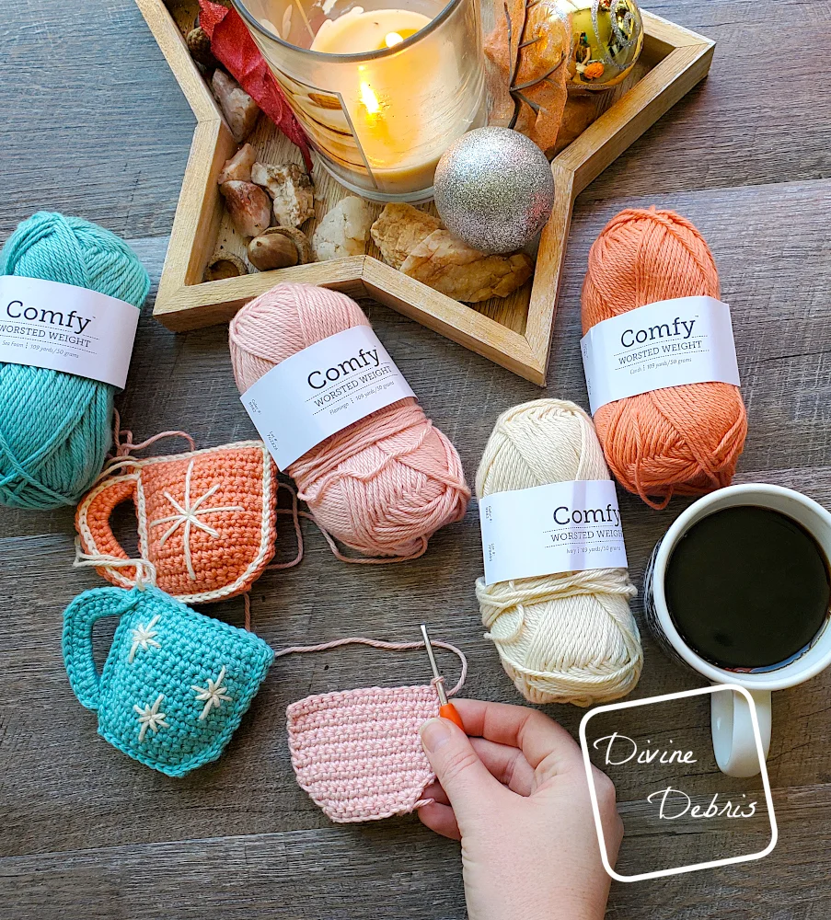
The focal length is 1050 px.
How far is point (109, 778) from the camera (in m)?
0.477
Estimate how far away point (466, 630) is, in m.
0.476
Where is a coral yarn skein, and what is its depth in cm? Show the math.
Position in the image: (665, 415)
Endpoints: (638, 211), (682, 492)
Size in the image = sqrt((682 - 638)^2 + (492 - 211)^2) = 284 px
Physical size ≈ 11.9 cm
Depth = focal length * physical size / size in the image = 1050 * 11.9 / 284 = 44.0 cm
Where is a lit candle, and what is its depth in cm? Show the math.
Position in the image: (392, 93)
Endpoints: (372, 10), (416, 187)
Size in the image = sqrt((416 - 372)^2 + (187 - 10)^2) = 182 px
Physical size ≈ 8.0 cm
Depth = focal length * physical size / size in the image = 1050 * 8.0 / 182 = 46.2 cm
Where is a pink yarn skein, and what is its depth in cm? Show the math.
Position in the image: (369, 453)
Endpoints: (262, 294), (426, 546)
Size in the image = sqrt((426 - 262)^2 + (546 - 294)^2) = 301 px
Physical size ≈ 12.9 cm
Depth = focal length * physical size / size in the image = 1050 * 12.9 / 301 = 45.0 cm
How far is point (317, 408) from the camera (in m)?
0.443
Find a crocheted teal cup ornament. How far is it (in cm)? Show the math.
Position in the image: (163, 675)
Endpoints: (63, 615), (238, 723)
Size in the image = sqrt((238 - 63)^2 + (723 - 615)^2) = 206 px
Physical size ≈ 8.9 cm
Depth = focal length * physical size / size in the image = 1050 * 8.9 / 206 = 45.4 cm
